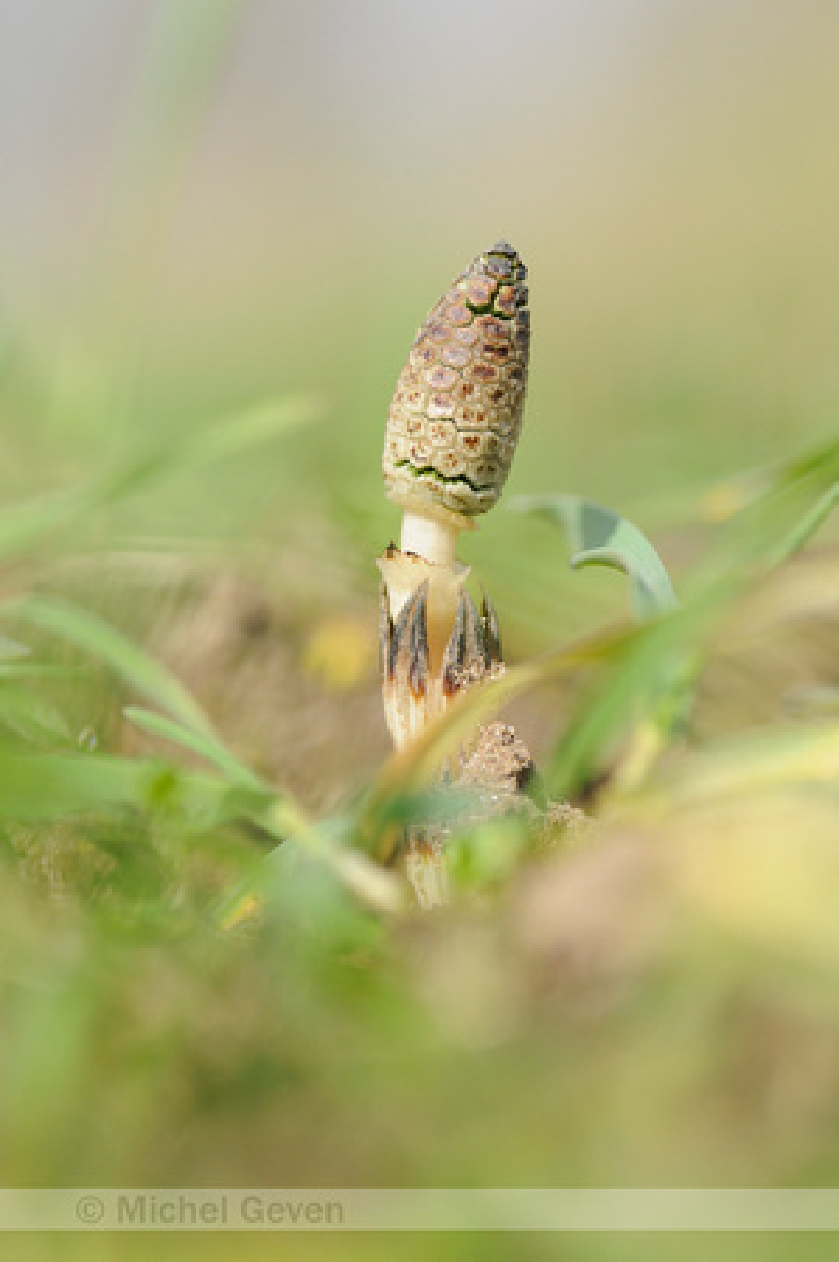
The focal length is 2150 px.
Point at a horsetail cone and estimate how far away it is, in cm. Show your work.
Pixel: (461, 394)
Endpoints: (430, 517), (503, 242)
Size in pixels = √((503 − 430)² + (517 − 242)²) = 285 px
Actual size ≈ 2.6 cm
Depth = focal length × actual size / size in pixels = 2150 × 2.6 / 285 = 19.6 cm
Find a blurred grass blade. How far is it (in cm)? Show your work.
Pixel: (607, 548)
Endpoints: (517, 497), (677, 604)
Size in pixels = √((677 − 517)² + (604 − 497)²) = 192 px
Actual size ≈ 1.9 cm
Depth = focal length × actual size / size in pixels = 2150 × 1.9 / 192 = 21.3 cm
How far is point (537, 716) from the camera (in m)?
0.268
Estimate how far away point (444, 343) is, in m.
0.198
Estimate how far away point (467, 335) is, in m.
0.197
